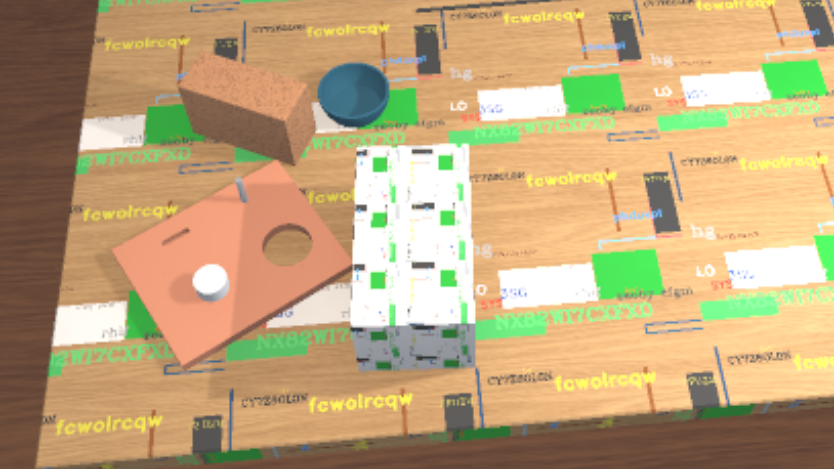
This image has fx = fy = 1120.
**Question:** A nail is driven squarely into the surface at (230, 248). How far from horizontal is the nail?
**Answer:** 90°

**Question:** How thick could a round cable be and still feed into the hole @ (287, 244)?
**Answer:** 5 cm

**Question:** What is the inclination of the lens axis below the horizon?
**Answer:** 59°

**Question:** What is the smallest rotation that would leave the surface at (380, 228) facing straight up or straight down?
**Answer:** 0°

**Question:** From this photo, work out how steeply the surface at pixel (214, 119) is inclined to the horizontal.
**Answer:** 90°

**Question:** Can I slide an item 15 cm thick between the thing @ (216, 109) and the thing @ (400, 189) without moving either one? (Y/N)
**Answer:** N

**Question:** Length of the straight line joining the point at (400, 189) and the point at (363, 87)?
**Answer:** 22 cm

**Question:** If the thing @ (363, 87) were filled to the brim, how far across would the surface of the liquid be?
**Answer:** 7 cm

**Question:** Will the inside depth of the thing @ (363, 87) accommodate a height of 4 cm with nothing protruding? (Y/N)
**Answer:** N

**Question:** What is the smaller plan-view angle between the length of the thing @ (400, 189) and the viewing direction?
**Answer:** 4°

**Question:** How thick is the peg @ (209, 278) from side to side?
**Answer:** 3 cm

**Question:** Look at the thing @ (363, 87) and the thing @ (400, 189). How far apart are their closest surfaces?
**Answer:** 8 cm

